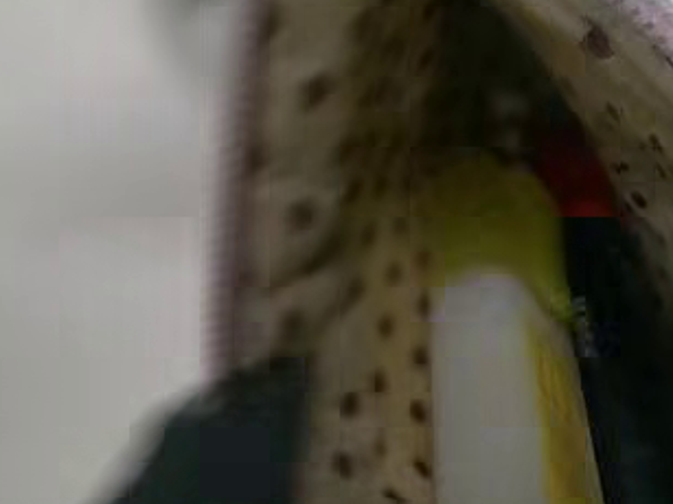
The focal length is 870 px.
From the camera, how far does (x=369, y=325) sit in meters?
0.127

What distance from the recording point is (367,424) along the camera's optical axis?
0.125m

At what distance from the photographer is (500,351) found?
0.124 meters

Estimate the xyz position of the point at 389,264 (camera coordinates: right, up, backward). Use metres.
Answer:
(0.008, -0.002, -0.131)

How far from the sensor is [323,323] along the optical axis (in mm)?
120

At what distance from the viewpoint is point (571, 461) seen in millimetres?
114

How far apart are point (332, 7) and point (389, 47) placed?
1.7cm

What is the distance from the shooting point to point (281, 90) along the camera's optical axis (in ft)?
0.342

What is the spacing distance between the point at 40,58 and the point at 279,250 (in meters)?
0.079

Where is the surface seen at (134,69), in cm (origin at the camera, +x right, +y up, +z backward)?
(-3.7, 3.4, -17.3)

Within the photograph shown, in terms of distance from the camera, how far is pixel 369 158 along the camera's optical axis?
0.414 feet

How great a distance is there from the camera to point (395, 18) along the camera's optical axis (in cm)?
11.5

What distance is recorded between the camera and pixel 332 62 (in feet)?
0.348

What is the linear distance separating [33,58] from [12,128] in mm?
14

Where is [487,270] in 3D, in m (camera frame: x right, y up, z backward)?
(0.024, -0.003, -0.134)
